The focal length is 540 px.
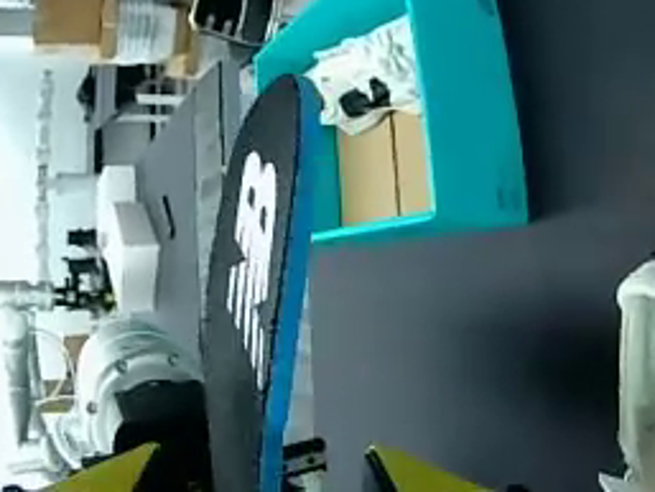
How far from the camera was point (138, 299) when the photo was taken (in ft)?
6.647

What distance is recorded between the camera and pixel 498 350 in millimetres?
569

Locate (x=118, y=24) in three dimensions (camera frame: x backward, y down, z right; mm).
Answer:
(-2389, -1131, -1029)

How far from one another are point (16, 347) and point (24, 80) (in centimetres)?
361.0

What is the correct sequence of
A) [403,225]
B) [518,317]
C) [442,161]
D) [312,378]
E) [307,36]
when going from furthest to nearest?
[312,378], [307,36], [518,317], [403,225], [442,161]

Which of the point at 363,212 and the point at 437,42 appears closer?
the point at 437,42

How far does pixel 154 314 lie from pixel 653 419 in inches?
75.19

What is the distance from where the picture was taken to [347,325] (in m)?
0.836

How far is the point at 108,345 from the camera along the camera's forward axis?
0.363m

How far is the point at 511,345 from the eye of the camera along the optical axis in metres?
0.552

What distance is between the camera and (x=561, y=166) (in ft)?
1.619

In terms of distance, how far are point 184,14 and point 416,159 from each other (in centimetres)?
238.0

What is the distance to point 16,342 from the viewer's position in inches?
55.86

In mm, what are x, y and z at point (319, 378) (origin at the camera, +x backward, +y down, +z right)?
(-915, 231, -11)

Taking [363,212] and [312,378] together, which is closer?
[363,212]

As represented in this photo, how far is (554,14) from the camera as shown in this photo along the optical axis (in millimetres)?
480

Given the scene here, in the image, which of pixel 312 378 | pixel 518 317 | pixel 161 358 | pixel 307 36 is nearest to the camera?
pixel 161 358

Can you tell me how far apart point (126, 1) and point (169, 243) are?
1.486 m

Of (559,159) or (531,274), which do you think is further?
(531,274)

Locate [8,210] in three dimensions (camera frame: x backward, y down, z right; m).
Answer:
(-3.941, -0.313, -2.673)

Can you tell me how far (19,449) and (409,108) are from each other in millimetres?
1367

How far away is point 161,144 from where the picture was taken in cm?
189.5

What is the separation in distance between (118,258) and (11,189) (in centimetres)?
274.5
